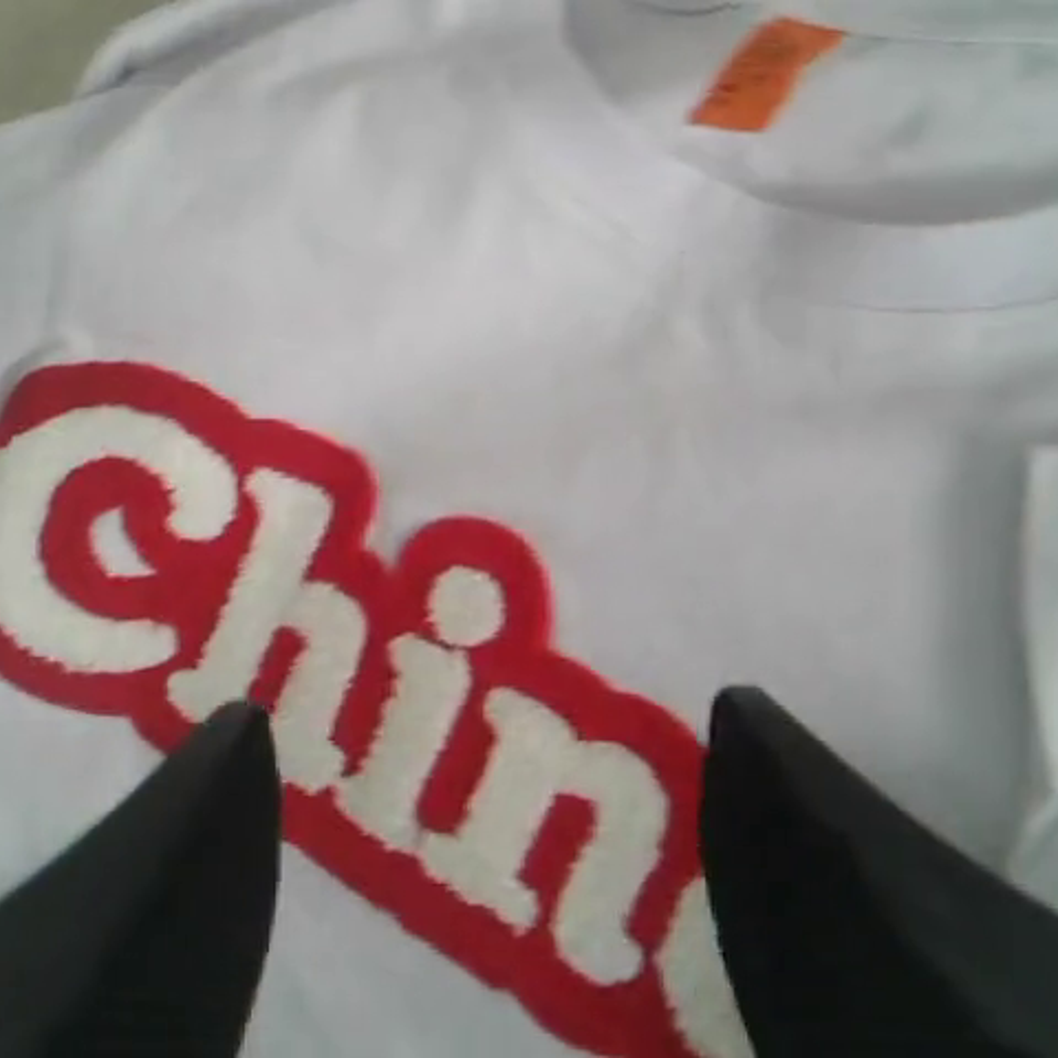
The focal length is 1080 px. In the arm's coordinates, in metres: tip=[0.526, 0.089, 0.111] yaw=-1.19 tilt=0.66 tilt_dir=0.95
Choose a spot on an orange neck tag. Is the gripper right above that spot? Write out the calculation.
Orange neck tag: pixel (765, 73)
Where the gripper would land: (687, 748)
Error right in the picture ≈ 0.021 m
Error up in the picture ≈ 0.136 m
Picture right, in the arm's axes = (cos(yaw), sin(yaw)) = (cos(-1.19), sin(-1.19)) = (0.372, -0.928)
Picture up, in the arm's axes = (-sin(yaw), cos(yaw)) = (0.928, 0.372)
Move = error right × picture right + error up × picture up = 0.021 × (0.372, -0.928) + 0.136 × (0.928, 0.372) = (0.134, 0.031) m
Goal = tip + move = (0.526, 0.089) + (0.134, 0.031) = (0.660, 0.120) m
Distance to move = √(0.134² + 0.031²) = 0.138 m
Lined up (within 0.02 m)? 0.138 ≥ 0.02, so no
